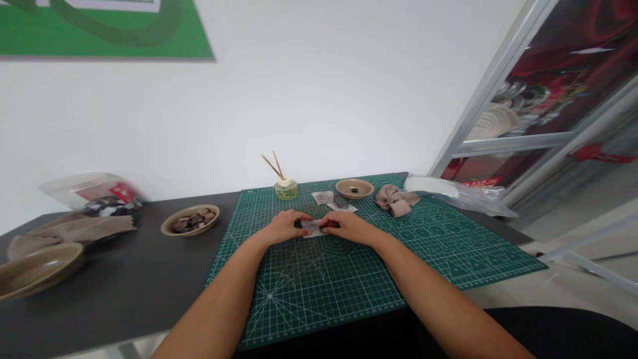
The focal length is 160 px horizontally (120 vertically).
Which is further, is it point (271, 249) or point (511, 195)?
point (511, 195)

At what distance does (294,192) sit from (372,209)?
241 millimetres

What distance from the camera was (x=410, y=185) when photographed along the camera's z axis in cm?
50.7

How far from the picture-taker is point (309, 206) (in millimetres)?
452

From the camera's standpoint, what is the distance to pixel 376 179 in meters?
0.589

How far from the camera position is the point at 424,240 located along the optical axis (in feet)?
1.088

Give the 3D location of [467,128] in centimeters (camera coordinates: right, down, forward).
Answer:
(52.0, -23.4, 53.3)

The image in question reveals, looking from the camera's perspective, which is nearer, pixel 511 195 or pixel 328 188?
pixel 328 188

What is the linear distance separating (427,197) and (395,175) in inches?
7.01

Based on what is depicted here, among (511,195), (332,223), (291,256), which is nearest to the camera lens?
(291,256)

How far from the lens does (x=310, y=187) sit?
552 millimetres

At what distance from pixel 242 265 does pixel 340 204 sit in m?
0.288

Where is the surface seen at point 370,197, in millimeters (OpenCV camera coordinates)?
(166, 72, 476)

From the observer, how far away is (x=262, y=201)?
18.75 inches

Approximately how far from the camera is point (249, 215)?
0.420m

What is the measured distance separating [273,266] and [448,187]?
522 mm

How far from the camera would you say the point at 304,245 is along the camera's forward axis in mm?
329

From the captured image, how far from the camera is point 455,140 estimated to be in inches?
22.23

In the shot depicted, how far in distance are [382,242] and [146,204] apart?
690 mm

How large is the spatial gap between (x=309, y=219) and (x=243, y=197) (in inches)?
9.85

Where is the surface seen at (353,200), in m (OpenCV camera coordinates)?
(0.111, 0.082, 0.468)

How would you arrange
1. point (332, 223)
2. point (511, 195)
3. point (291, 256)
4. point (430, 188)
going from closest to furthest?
point (291, 256) → point (332, 223) → point (430, 188) → point (511, 195)
